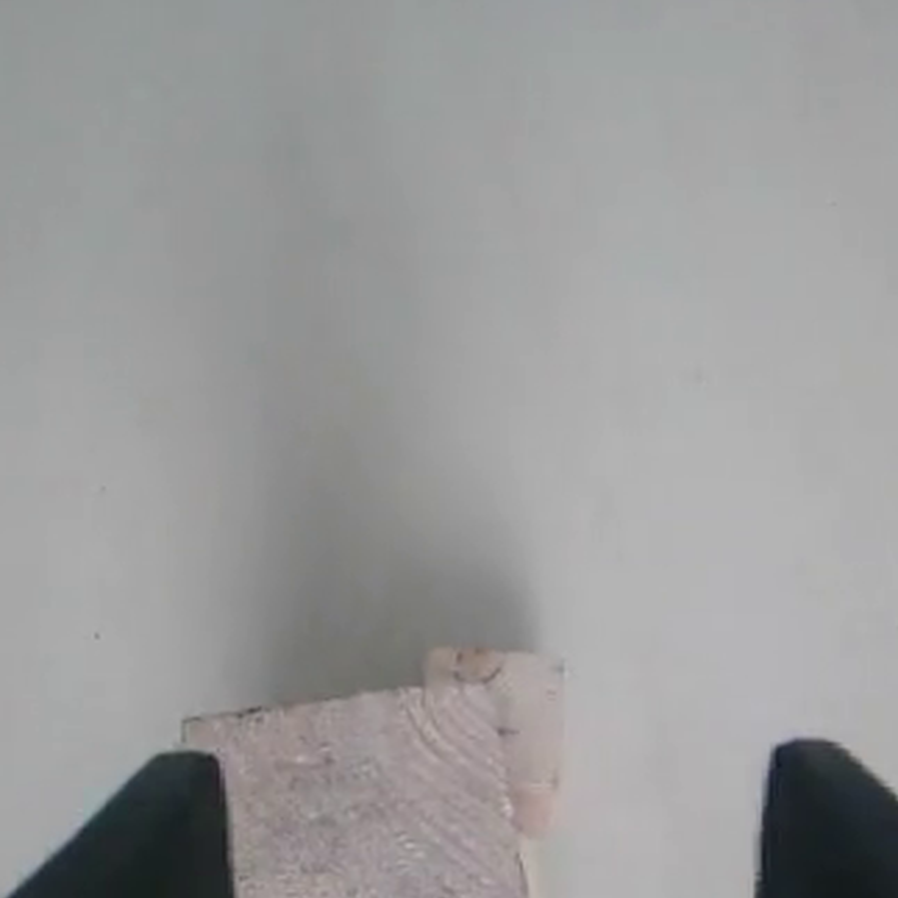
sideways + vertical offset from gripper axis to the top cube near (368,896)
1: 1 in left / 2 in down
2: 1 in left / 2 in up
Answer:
1
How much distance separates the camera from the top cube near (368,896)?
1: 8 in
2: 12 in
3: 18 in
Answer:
1
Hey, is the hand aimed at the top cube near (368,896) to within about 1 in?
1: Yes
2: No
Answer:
2
